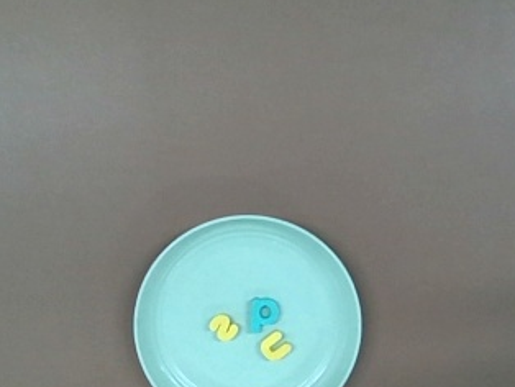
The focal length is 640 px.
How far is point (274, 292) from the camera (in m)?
0.568
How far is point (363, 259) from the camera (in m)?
0.567
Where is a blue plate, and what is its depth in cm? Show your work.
Position in the image: (255, 271)
Edges: (135, 325), (361, 325)
Apparent size = 361 - 135 = 226 px
Physical size ≈ 19.9 cm
Distance = focal length * physical size / apparent size = 640 * 19.9 / 226 = 56.4 cm
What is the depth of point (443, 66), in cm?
53.6
